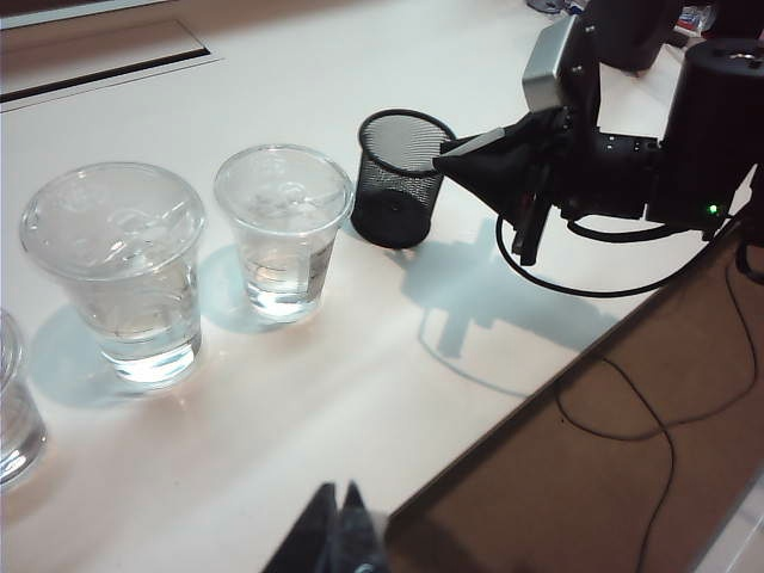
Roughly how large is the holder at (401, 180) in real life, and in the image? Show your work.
True size ≈ 13.0 cm
Edge pixels: (377, 245), (412, 110)
Size in pixels = √((412 - 377)² + (245 - 110)²) = 139 px
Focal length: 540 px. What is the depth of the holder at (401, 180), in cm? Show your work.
Depth = focal length × true size / size in pixels = 540 × 13.0 / 139 = 50.5 cm
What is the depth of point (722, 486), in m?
1.262
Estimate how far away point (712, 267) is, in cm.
172.6
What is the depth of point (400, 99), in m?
0.689
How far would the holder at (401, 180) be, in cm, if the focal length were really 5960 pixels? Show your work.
Depth = focal length × true size / size in pixels = 5960 × 13.0 / 139 = 557.4 cm
